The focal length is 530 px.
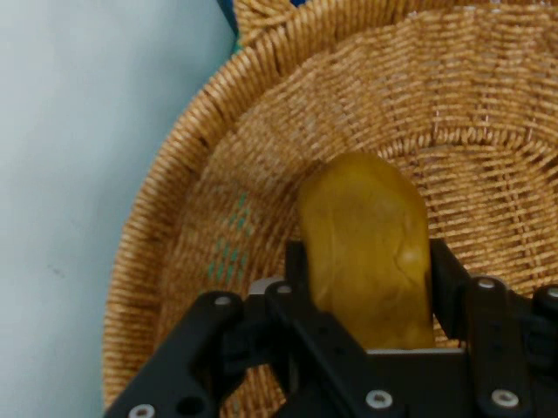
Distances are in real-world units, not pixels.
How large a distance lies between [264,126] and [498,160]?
0.325 feet

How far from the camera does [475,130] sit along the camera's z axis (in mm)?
224

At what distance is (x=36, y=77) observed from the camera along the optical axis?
11.82 inches

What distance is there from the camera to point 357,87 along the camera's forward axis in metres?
0.21

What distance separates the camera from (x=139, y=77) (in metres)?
0.39

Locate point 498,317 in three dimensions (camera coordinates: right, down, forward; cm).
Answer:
(5.0, 2.5, 12.2)

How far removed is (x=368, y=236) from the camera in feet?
0.54

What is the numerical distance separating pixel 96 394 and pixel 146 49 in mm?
264

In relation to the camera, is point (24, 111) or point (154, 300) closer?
point (154, 300)

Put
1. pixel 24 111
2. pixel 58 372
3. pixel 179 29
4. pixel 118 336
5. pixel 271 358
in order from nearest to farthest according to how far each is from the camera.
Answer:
1. pixel 271 358
2. pixel 118 336
3. pixel 24 111
4. pixel 58 372
5. pixel 179 29

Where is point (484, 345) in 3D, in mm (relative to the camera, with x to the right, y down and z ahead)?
(42, 28, 110)

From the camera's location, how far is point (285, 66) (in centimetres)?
19.0

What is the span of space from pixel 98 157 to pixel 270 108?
0.20 metres

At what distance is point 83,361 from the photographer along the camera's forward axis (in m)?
0.39

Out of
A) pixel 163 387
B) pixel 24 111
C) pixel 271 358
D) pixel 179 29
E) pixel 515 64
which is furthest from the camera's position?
pixel 179 29

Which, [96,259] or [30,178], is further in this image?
[96,259]

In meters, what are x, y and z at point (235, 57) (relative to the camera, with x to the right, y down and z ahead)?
(-0.015, -0.051, 0.179)

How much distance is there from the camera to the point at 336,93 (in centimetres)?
21.2

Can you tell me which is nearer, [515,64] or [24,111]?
[515,64]

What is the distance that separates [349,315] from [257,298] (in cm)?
2.8

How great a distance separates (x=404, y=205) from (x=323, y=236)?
2.8 centimetres

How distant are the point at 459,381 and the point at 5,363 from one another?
0.961 feet

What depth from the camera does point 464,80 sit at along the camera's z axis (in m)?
0.22
